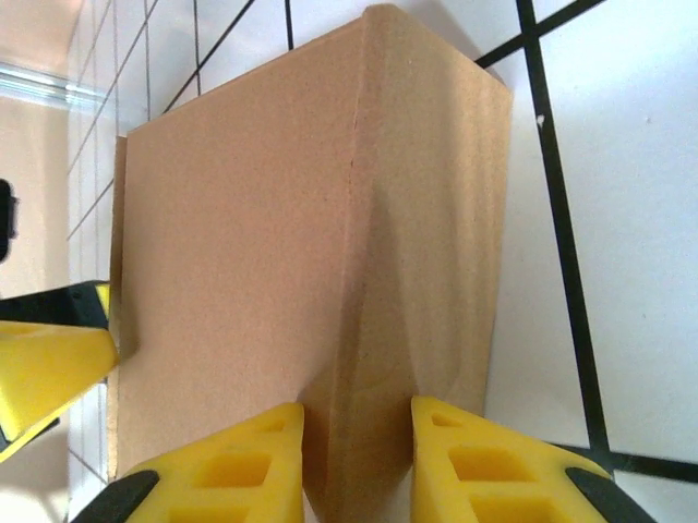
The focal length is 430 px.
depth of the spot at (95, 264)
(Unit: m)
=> 0.487
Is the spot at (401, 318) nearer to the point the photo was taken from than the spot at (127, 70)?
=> yes
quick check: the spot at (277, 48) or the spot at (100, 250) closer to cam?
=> spot at (277, 48)
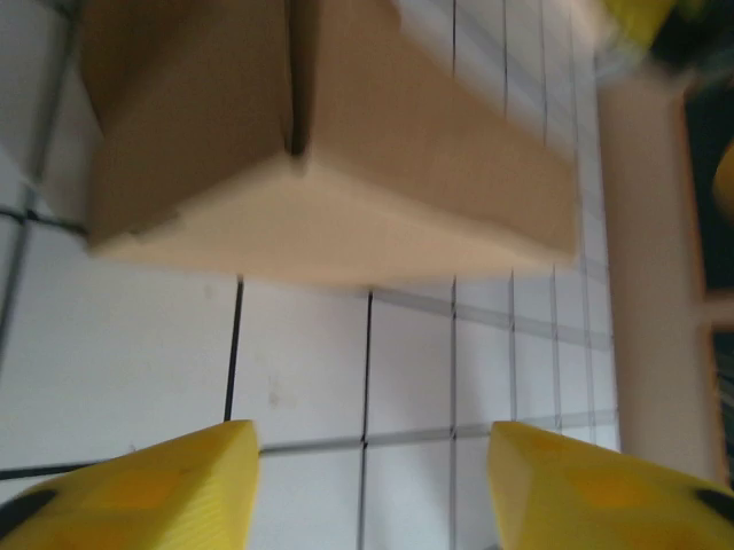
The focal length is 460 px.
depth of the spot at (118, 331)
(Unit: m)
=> 0.203
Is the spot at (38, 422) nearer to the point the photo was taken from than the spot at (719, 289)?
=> yes
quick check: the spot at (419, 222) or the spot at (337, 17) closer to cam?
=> spot at (337, 17)
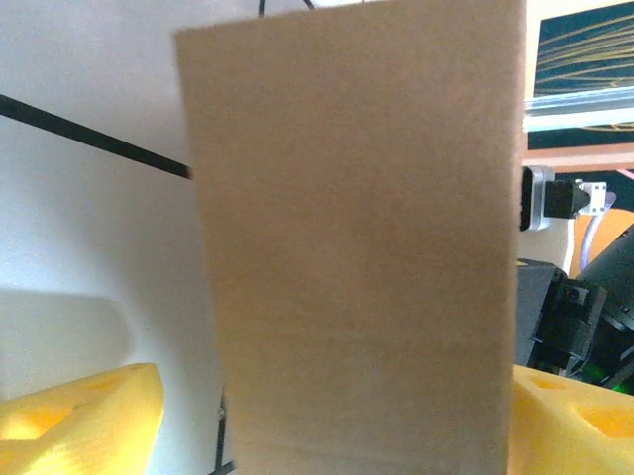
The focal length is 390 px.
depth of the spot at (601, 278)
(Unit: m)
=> 0.268
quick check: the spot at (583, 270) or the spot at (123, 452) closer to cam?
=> spot at (123, 452)
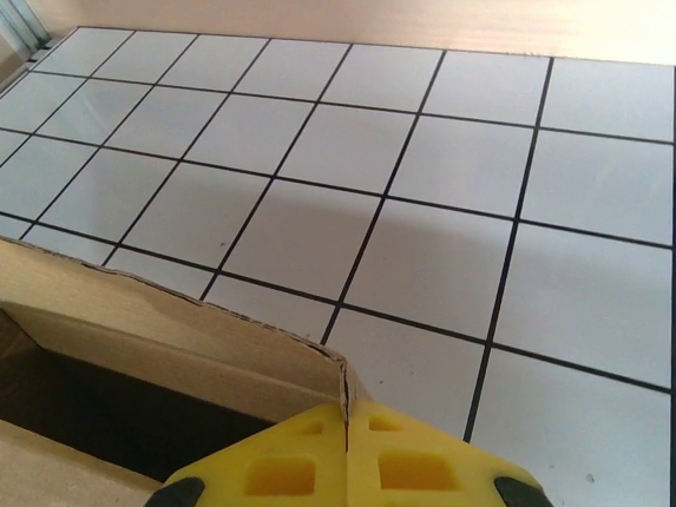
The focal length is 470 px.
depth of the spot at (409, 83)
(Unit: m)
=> 0.445
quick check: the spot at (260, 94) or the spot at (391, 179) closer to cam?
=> spot at (391, 179)
